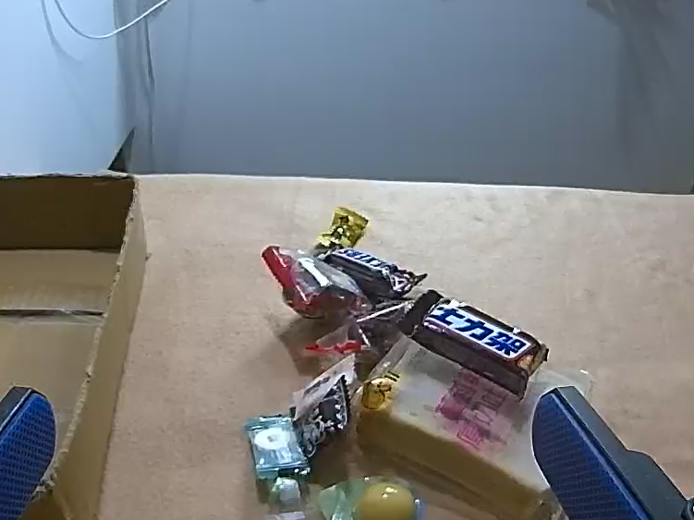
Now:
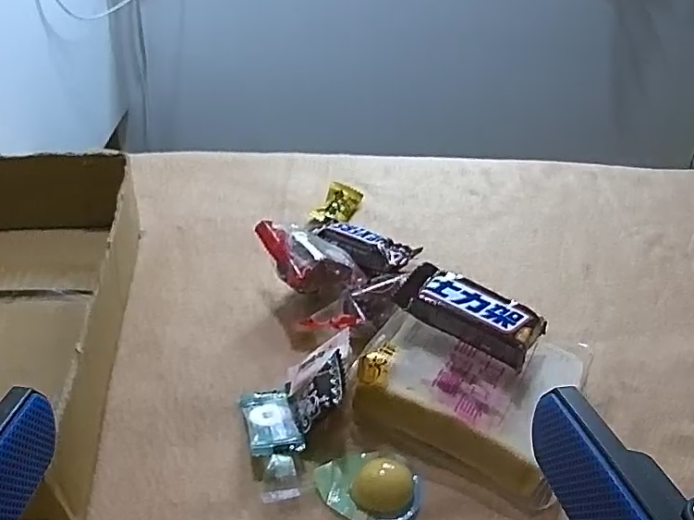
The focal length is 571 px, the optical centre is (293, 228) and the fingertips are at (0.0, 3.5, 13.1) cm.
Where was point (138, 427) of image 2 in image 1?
[144, 448]
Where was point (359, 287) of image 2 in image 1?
[364, 313]
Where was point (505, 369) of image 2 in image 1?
[507, 396]
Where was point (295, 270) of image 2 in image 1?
[301, 295]
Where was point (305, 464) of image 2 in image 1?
[310, 487]
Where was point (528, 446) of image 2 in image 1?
[530, 466]
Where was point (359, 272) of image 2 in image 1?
[363, 298]
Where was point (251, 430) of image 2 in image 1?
[257, 454]
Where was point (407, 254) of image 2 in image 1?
[412, 280]
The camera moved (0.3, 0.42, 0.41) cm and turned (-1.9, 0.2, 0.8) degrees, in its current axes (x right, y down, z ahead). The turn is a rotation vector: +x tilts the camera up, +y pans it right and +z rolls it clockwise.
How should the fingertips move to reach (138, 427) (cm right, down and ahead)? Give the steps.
In image 1: (144, 448)
Lens distortion: too large to triangulate
Estimated depth ≈ 27.8 cm
Right of the camera ≈ -8.2 cm
Down from the camera ≈ 10.4 cm
Offset = (right, down, depth) − fingertips = (-8.2, 10.4, 27.8) − (0.0, 3.5, 13.1) = (-8.2, 6.9, 14.7) cm
Is that point where the fingertips would close? no
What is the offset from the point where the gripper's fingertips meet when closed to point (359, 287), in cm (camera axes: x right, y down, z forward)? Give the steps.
In image 1: (364, 313)
Lens distortion: small
Corrected for the turn = (364, 313) rotated by (1.9, -0.2, -0.8) degrees = (363, 293)
Shift in y = 293 − 287 = 6 px, too small to triangulate
Estimated depth ≈ 32.4 cm
Right of the camera = (x − centre x) × depth / focal length = (359 − 293) × 32.4 / 571 = 3.7 cm
Down from the camera = (y − centre y) × depth / focal length = (287 − 228) × 32.4 / 571 = 3.3 cm
Offset = (right, down, depth) − fingertips = (3.7, 3.3, 32.4) − (0.0, 3.5, 13.1) = (3.7, -0.2, 19.3) cm
Is that point where the fingertips would close? no
